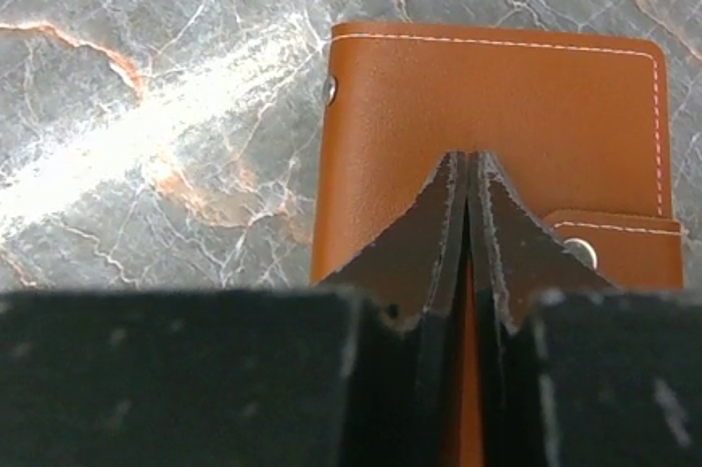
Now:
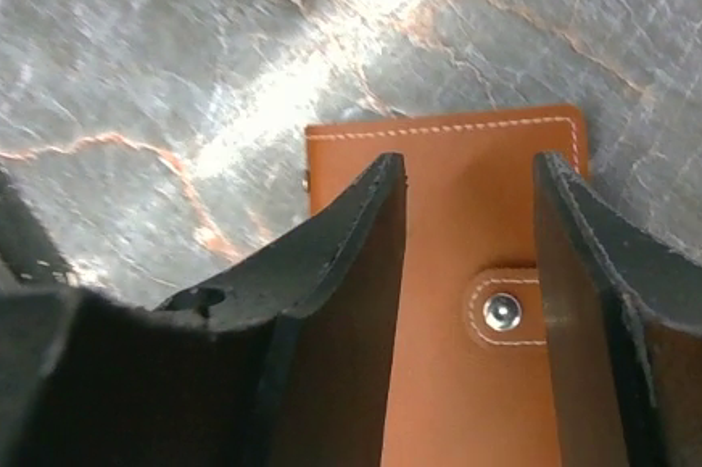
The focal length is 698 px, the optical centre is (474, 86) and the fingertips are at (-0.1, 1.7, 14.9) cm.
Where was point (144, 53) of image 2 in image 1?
out of view
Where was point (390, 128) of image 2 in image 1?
[456, 35]
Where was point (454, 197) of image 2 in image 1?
[530, 126]
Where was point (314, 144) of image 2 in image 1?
[346, 44]
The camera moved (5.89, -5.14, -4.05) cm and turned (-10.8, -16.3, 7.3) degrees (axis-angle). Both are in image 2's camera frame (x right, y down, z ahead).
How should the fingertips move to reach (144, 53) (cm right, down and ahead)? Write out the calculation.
Match in image 1: out of view, so can't triangulate
Depth: about 21.5 cm
Right of the camera = (x - centre x) * depth / focal length = (144 - 474) * 21.5 / 698 = -10.2 cm
Down from the camera = (y - centre y) * depth / focal length = (53 - 86) * 21.5 / 698 = -1.0 cm
Offset = (right, down, depth) - fingertips = (-10.2, -1.0, 21.5) - (-0.1, 1.7, 14.9) = (-10.1, -2.7, 6.6) cm
Between the fingers? no
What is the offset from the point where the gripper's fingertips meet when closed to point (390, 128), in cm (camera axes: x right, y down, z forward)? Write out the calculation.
Match in image 1: (456, 35)
Lens distortion: small
With the camera's turn undone = (456, 35) rotated by (10.8, 16.3, -7.3) degrees = (646, -116)
Disparity in x = 646 - 390 = 256 px
Pixels from centre = 646 - 474 = 172 px
Depth = (focal length * move right - pixels from centre * move ahead) / disparity = (698 * 5.89 - 172 * (-4.05)) / 256 = (4111.22 - (-696.6)) / 256 = 4807.82 / 256 = 18.8 cm
Right of the camera = (x - centre x) * depth / focal length = (390 - 474) * 18.8 / 698 = -2.3 cm
Down from the camera = (y - centre y) * depth / focal length = (128 - 86) * 18.8 / 698 = 1.1 cm
Offset = (right, down, depth) - fingertips = (-2.3, 1.1, 18.8) - (-0.1, 1.7, 14.9) = (-2.2, -0.6, 3.9) cm
Between the fingers? no
